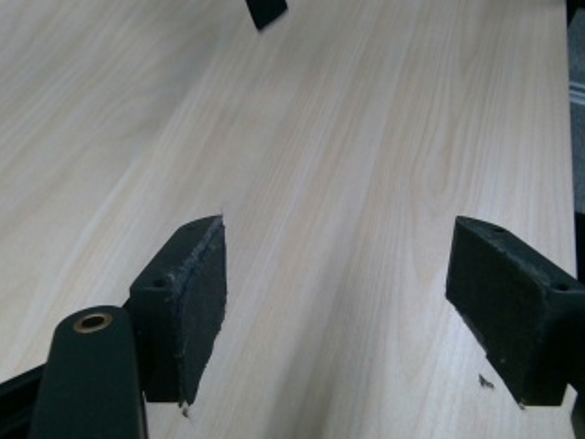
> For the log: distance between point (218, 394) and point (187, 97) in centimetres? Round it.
Approximately 17 cm.
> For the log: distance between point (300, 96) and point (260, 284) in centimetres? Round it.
Approximately 12 cm.
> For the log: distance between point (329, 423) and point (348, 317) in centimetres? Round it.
Approximately 4 cm.
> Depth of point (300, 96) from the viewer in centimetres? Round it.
Approximately 24 cm.
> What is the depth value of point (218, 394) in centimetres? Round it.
Approximately 16 cm.
